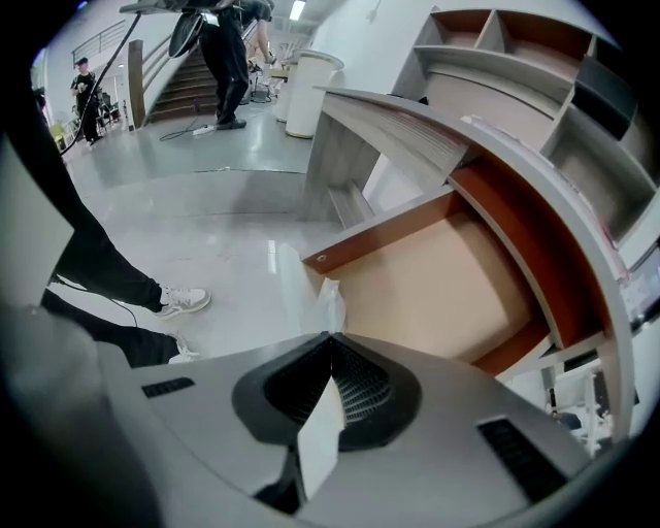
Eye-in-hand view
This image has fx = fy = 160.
1. I want to know how far the surface at (299, 223) is from the camera.
Roughly 37.3 inches.
2. So is the open drawer @ (384, 229) further from the camera than 4 inches, would you say? Write 1 for yes and 0 for no.
1
3. Which is further off, the surface at (258, 172) or the surface at (304, 229)?
The surface at (304, 229).
4. Estimate how far the surface at (376, 202) lies from the open drawer @ (384, 229) in the physical scene.
Roughly 30.4 inches.
5. Find the distance between the surface at (428, 218) and the surface at (240, 332).
Roughly 26.6 inches.
6. Quick check: how far is the surface at (258, 172) from the surface at (304, 229)?
Roughly 16.2 inches.
7. Which lies at the greater depth: the surface at (428, 218) or the surface at (240, 332)?
The surface at (240, 332).
